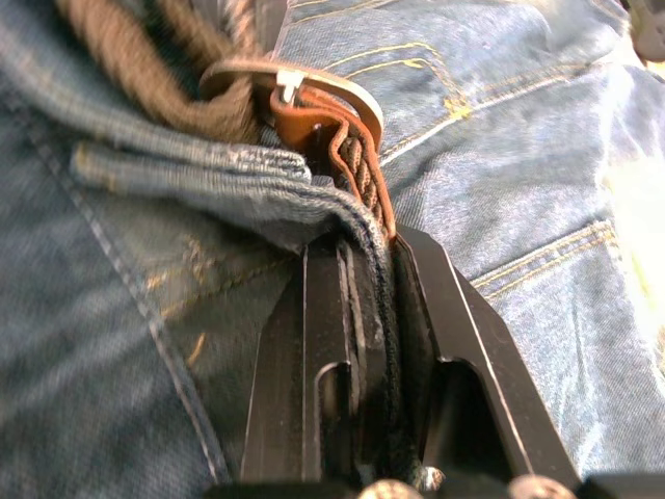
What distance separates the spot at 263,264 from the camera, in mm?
109 mm
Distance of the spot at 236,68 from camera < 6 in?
Yes
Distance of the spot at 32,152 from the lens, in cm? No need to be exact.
10 cm
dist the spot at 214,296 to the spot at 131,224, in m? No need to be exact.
0.03 m
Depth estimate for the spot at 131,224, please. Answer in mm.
99 mm
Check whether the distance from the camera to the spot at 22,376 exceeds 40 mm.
Yes
